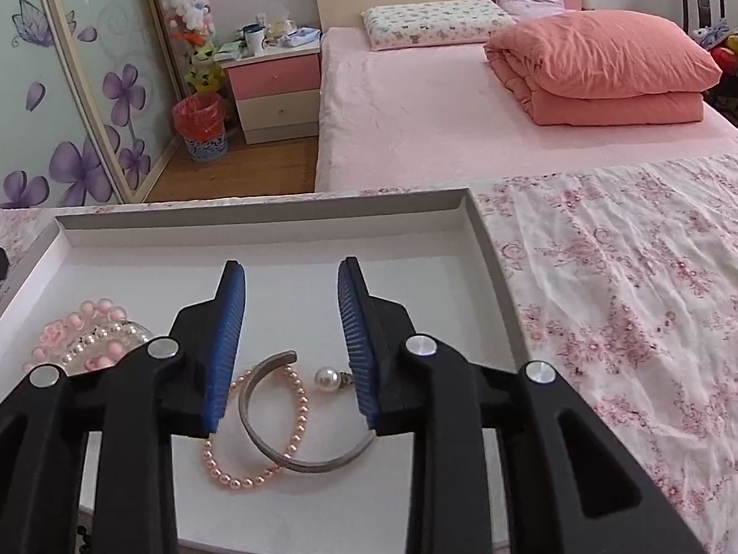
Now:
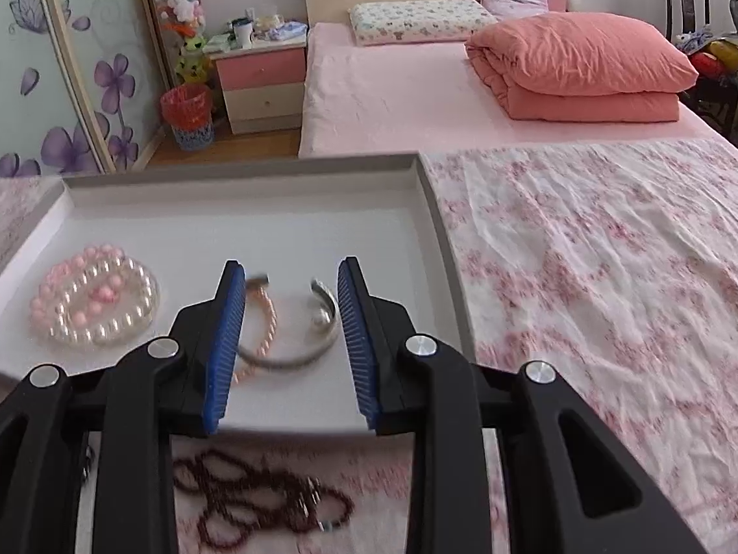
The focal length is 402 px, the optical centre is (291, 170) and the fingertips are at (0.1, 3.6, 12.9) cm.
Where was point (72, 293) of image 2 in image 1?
[67, 361]
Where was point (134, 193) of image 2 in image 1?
[137, 235]
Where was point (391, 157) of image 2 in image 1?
[436, 194]
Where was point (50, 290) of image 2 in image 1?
[44, 354]
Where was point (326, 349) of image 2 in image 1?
[359, 453]
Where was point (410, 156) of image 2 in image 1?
[459, 192]
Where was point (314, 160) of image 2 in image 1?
[347, 198]
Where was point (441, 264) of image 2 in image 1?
[499, 324]
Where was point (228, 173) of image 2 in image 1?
[244, 211]
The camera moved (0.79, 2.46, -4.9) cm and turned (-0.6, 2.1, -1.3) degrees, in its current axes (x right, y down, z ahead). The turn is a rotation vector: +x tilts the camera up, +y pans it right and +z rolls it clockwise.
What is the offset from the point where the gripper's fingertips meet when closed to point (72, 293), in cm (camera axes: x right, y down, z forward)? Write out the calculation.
Match in image 1: (67, 361)
Lens distortion: too large to triangulate
Estimated depth: about 23.2 cm
Right of the camera: about -14.8 cm
Down from the camera: about 8.2 cm
Offset = (right, down, depth) - fingertips = (-14.8, 8.2, 23.2) - (0.1, 3.6, 12.9) = (-14.9, 4.6, 10.3) cm
Between the fingers? no
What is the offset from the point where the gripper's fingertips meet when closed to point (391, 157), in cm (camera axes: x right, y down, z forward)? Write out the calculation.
Match in image 1: (436, 194)
Lens distortion: small
Without the rotation = (436, 194) rotated by (0.6, -2.1, 1.3) degrees = (419, 193)
Parallax in y = 193 - 157 = 36 px
Pixels from centre = 193 - 170 = 23 px
Depth = (focal length * move down - pixels from centre * move ahead) / parallax = (402 * 2.46 - 23 * (-4.9)) / 36 = (988.92 - (-112.7)) / 36 = 1101.62 / 36 = 30.6 cm
Right of the camera = (x - centre x) * depth / focal length = (391 - 291) * 30.6 / 402 = 7.6 cm
Down from the camera = (y - centre y) * depth / focal length = (157 - 170) * 30.6 / 402 = -1.0 cm
Offset = (right, down, depth) - fingertips = (7.6, -1.0, 30.6) - (0.1, 3.6, 12.9) = (7.5, -4.6, 17.7) cm
Between the fingers? no
